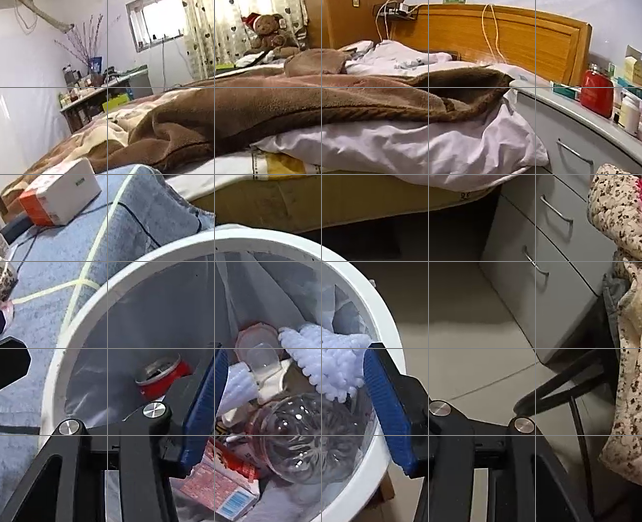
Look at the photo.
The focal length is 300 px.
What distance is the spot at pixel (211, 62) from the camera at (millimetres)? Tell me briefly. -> 2055 millimeters.
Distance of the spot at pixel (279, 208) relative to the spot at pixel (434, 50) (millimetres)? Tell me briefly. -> Estimated: 1308 millimeters.
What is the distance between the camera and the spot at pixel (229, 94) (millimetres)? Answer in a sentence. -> I'd say 590 millimeters.
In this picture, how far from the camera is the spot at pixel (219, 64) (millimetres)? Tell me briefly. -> 2093 millimeters.
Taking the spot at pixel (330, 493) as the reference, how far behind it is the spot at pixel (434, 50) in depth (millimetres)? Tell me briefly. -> 1073 millimeters.
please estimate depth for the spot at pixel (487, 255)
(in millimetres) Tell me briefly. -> Depth: 802 millimeters.
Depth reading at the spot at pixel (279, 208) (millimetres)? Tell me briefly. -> 644 millimeters, roughly.
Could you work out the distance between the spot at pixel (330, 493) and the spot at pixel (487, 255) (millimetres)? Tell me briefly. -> Looks like 841 millimeters.
